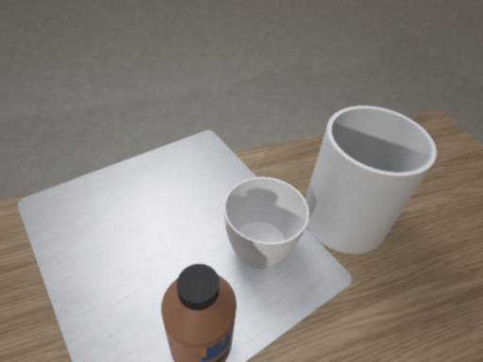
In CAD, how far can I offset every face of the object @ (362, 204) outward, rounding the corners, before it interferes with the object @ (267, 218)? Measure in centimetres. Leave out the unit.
2.3
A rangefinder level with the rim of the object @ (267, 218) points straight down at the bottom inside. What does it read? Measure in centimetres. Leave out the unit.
6.4
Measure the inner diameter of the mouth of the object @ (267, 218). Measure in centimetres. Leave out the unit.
8.4
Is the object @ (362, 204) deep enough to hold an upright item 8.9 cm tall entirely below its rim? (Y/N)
Y
